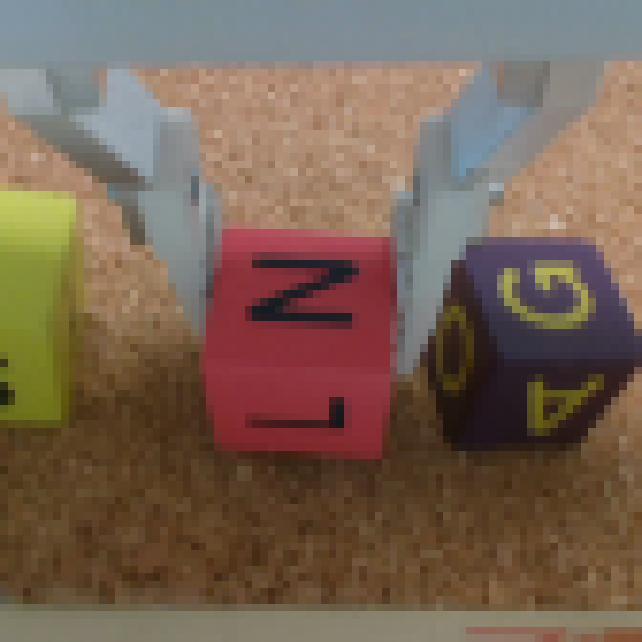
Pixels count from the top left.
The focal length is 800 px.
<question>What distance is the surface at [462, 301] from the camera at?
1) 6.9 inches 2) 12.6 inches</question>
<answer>1) 6.9 inches</answer>
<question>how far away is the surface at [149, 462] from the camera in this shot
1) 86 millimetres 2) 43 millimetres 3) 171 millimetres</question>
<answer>3) 171 millimetres</answer>
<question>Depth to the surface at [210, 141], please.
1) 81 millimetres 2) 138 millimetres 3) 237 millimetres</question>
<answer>3) 237 millimetres</answer>
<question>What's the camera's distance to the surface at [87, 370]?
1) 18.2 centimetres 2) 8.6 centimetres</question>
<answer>1) 18.2 centimetres</answer>
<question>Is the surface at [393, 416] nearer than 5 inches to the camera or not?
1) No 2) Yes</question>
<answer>1) No</answer>
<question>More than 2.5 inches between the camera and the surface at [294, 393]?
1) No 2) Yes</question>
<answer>2) Yes</answer>
